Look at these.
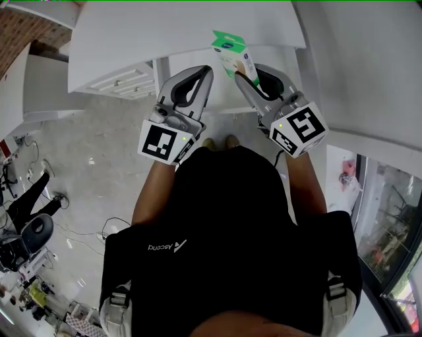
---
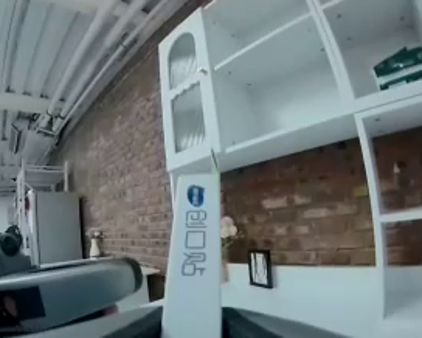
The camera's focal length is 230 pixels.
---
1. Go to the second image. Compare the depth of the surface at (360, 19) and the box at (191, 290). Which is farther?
The surface at (360, 19)
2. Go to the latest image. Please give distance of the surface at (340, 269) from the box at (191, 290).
0.822 m
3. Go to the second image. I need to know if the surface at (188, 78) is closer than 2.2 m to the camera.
Yep
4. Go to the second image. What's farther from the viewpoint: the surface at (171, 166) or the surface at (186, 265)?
The surface at (171, 166)
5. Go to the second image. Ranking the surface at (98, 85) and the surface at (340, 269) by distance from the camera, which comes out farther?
The surface at (98, 85)
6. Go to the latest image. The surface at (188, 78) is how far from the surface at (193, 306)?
0.968 m
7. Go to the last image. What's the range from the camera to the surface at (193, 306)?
0.090 m
